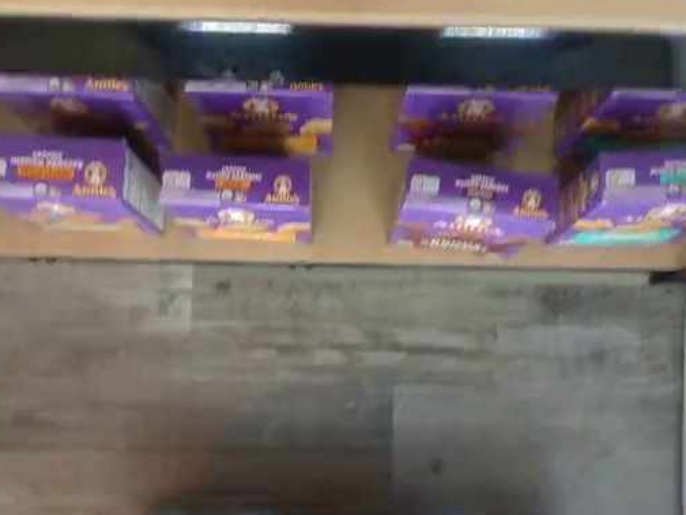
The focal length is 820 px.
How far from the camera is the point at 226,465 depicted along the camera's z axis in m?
0.973

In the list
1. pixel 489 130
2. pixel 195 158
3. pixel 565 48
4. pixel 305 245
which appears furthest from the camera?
pixel 305 245

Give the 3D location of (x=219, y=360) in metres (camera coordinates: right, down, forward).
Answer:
(-0.150, 0.125, 0.991)

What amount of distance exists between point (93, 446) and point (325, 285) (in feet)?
1.113

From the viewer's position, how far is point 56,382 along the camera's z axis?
0.985 metres

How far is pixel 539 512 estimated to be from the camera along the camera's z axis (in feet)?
3.181

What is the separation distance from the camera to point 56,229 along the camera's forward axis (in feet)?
2.966

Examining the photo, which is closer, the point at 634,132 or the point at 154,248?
the point at 634,132

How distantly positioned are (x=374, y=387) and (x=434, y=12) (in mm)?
735

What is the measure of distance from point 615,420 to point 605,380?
0.048 metres

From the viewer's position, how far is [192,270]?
100.6cm

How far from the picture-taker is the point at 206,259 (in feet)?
3.126

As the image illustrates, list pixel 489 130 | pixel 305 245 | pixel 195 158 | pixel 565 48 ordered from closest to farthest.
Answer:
pixel 565 48 → pixel 195 158 → pixel 489 130 → pixel 305 245

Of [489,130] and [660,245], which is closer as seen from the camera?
[489,130]

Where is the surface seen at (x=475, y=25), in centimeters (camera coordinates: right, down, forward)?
(4.7, -8.3, 29.8)

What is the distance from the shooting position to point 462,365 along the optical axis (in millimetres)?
992

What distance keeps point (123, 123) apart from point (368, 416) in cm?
43.9

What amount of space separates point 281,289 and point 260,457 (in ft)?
0.665

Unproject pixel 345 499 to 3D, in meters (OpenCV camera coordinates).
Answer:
(0.002, 0.287, 0.969)

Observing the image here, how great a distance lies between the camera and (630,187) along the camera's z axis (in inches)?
29.70

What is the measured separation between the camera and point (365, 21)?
29.7 centimetres

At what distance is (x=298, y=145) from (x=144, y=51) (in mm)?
590

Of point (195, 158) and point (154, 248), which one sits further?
point (154, 248)
